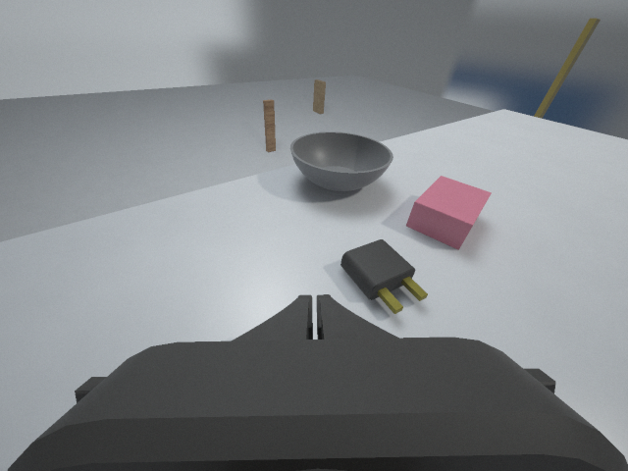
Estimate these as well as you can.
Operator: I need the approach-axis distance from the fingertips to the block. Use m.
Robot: 0.094 m
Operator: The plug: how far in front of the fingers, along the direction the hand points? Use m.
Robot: 0.044 m
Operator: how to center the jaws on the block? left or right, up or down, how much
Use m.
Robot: 0.113 m to the right, then 0.045 m up
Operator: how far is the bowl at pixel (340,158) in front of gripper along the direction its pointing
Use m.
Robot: 0.215 m
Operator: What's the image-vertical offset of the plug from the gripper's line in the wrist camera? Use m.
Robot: 0.006 m up
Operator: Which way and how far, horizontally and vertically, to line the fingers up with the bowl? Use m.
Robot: 0.035 m to the right, then 0.105 m up
